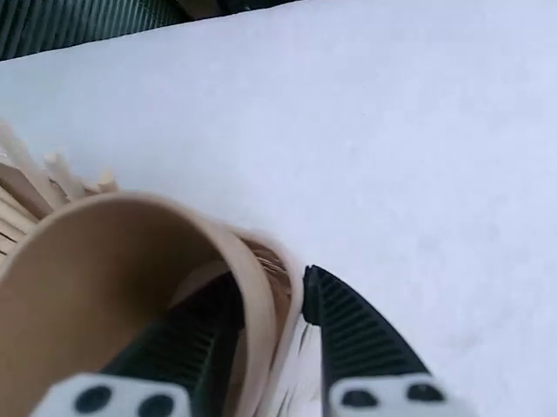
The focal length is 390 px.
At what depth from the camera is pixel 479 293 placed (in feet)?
0.770

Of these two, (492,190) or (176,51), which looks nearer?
(492,190)

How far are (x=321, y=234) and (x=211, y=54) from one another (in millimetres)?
183

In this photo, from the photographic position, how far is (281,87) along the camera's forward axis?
0.306m

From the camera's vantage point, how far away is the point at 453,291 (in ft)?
0.783

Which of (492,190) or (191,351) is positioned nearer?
(191,351)

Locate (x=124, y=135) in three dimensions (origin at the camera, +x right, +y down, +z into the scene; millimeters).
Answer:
(-137, -62, 335)

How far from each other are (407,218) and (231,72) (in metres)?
0.184

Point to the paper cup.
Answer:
[131, 252]

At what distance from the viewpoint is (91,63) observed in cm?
36.6

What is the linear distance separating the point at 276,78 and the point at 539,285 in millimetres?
228

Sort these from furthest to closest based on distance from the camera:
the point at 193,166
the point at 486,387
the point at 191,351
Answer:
the point at 193,166, the point at 486,387, the point at 191,351

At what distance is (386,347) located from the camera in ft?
0.298

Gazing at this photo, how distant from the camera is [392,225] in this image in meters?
0.258

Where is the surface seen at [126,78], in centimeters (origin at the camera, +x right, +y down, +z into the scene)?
(-14.2, -11.6, 35.0)

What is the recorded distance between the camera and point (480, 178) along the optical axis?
0.250 metres

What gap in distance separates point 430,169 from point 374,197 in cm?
4.0

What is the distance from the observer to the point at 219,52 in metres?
0.330
